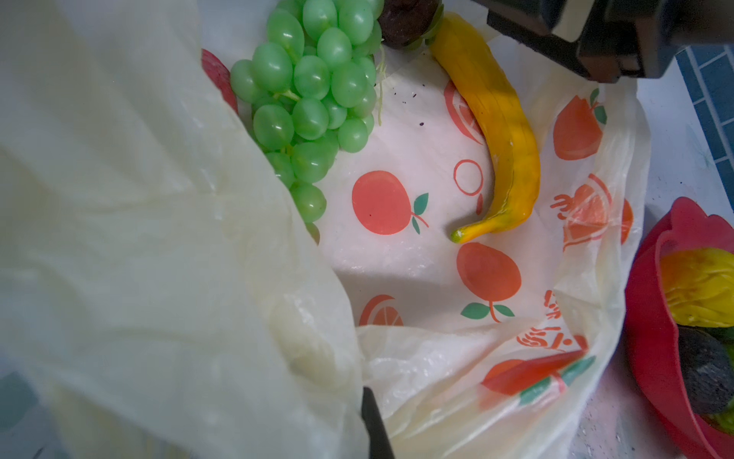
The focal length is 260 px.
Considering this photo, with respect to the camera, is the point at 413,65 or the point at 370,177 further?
the point at 413,65

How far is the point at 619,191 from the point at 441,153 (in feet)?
0.343

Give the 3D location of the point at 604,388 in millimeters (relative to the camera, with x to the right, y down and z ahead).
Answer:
(211, 115, 221)

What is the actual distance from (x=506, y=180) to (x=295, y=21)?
0.523 ft

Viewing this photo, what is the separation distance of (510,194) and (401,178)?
7.7 centimetres

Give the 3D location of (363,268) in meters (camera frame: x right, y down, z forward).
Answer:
(0.002, 0.014, 0.156)

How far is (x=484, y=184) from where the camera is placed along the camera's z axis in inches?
8.10

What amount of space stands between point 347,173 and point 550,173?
0.461 ft

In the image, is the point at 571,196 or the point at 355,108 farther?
the point at 571,196

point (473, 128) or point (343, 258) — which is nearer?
point (343, 258)

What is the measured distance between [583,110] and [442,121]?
85 mm

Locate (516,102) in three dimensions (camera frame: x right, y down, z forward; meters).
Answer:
(0.114, -0.096, 0.186)

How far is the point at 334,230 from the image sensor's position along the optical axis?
6.07 inches

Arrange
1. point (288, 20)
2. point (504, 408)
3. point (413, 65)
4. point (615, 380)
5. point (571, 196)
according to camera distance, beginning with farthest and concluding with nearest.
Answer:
point (615, 380)
point (413, 65)
point (571, 196)
point (288, 20)
point (504, 408)

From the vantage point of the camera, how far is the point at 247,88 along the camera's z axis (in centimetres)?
12.7

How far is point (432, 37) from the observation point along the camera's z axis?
18.9 centimetres

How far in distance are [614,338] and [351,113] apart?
0.160 m

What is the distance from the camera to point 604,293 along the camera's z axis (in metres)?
0.118

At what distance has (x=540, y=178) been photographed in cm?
18.3

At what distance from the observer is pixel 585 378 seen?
101 millimetres

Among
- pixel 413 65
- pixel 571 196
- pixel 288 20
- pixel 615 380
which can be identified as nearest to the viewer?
pixel 288 20

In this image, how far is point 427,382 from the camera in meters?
0.104

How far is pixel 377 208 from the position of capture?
6.59 inches
